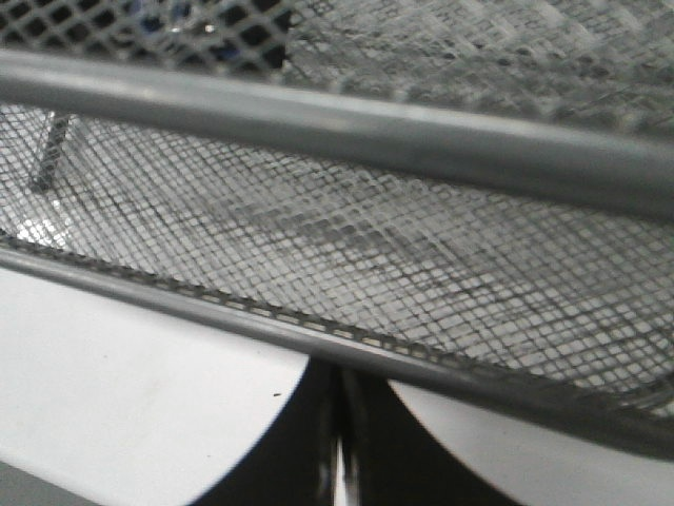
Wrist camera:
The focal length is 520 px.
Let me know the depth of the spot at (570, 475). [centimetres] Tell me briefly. Somewhere near 17.9 cm.
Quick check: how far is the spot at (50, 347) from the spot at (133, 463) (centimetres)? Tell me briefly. Looks like 6.8 cm.
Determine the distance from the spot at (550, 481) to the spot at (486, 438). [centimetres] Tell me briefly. About 2.4 cm, straight-line.
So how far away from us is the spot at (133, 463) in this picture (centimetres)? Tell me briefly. Looks like 21.6 cm.
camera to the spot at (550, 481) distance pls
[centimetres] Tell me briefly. I'd say 18.0 cm.
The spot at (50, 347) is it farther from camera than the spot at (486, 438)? Yes
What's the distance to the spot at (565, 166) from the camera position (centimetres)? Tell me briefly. Depth: 5.3 cm.
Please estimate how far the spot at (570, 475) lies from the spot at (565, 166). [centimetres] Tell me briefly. Roughly 16.4 cm.
